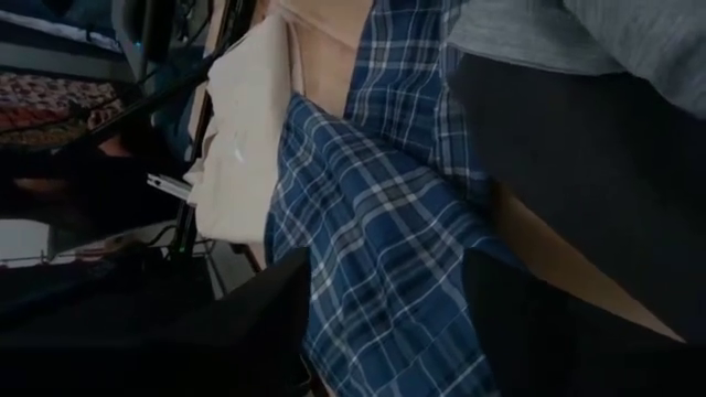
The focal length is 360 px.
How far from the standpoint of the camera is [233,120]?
1.690ft

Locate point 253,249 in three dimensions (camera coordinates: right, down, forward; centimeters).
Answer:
(-15.6, 7.7, 55.6)

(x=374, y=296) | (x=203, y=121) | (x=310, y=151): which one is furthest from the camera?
(x=203, y=121)

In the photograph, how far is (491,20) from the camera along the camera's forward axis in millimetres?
166

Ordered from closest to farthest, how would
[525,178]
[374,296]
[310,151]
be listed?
[525,178] < [374,296] < [310,151]

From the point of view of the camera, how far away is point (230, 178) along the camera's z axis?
51.7 cm

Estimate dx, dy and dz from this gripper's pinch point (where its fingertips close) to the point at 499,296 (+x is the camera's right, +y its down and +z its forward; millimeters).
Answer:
(23, 4, -27)

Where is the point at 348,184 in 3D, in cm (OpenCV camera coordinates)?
(-0.4, -1.2, 27.7)

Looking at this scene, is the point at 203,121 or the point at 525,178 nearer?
the point at 525,178

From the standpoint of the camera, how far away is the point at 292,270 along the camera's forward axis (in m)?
0.086

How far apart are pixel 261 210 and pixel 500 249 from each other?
12.95 inches

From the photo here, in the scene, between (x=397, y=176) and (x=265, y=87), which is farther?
(x=265, y=87)

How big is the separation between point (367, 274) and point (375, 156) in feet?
0.300

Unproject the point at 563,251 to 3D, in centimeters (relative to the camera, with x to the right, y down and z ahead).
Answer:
(13.3, 3.3, 22.6)

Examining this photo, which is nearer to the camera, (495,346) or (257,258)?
(495,346)

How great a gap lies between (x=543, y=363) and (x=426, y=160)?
0.781ft

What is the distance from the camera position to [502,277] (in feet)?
0.271

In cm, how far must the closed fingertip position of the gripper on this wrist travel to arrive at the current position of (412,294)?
12.1

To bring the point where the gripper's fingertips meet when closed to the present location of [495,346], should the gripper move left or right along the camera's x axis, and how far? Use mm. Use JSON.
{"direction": "right", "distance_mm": 23}

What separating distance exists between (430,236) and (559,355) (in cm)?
16.8

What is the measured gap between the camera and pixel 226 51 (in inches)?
22.47

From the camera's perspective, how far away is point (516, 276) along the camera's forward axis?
0.083 m

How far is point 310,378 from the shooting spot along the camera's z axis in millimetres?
421

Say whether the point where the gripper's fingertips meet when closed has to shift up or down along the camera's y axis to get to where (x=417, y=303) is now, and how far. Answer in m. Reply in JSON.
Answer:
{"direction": "down", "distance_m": 0.044}

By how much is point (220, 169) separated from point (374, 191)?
35.1 centimetres

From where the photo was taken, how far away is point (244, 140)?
488 millimetres

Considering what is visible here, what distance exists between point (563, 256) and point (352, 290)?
0.141m
